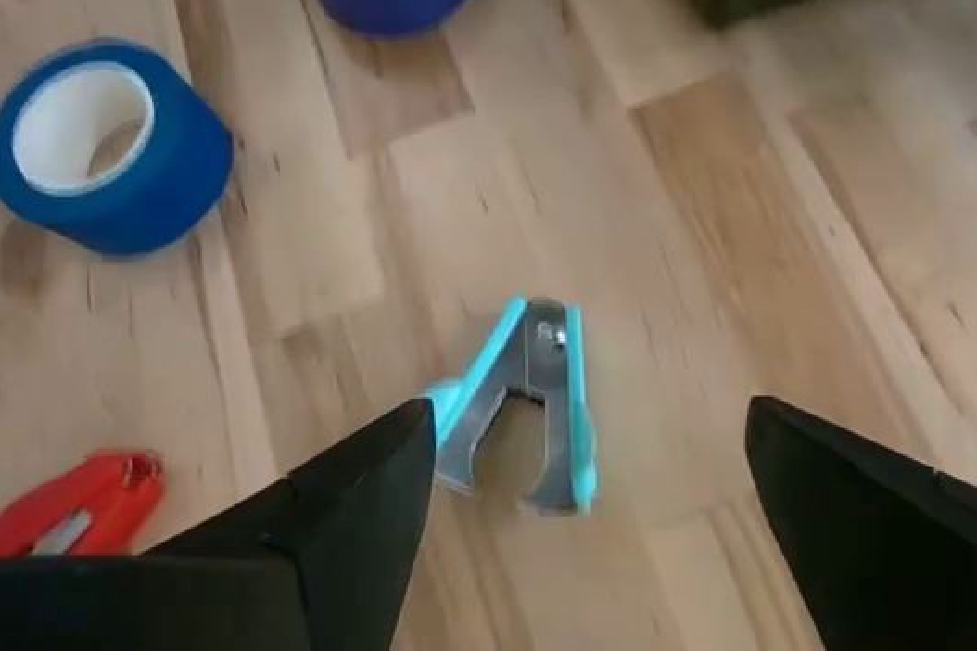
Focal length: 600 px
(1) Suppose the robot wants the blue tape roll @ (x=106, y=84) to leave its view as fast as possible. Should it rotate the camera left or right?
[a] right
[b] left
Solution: a
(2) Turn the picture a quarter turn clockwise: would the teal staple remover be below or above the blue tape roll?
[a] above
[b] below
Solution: b
